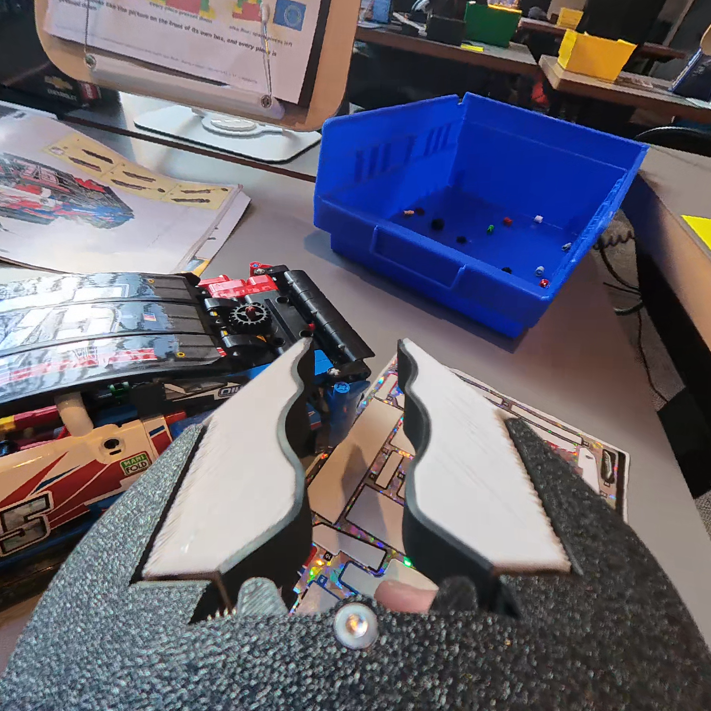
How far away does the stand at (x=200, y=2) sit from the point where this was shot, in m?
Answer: Roughly 0.427 metres from the viewpoint.
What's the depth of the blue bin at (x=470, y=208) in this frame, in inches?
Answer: Looks like 19.4 inches.
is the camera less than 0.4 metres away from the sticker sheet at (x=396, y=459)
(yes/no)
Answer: Yes
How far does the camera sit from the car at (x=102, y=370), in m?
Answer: It's roughly 0.140 metres from the lens.
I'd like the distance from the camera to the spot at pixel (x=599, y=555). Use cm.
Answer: The depth is 6.2 centimetres.
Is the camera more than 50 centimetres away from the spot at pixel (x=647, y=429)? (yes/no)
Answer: No
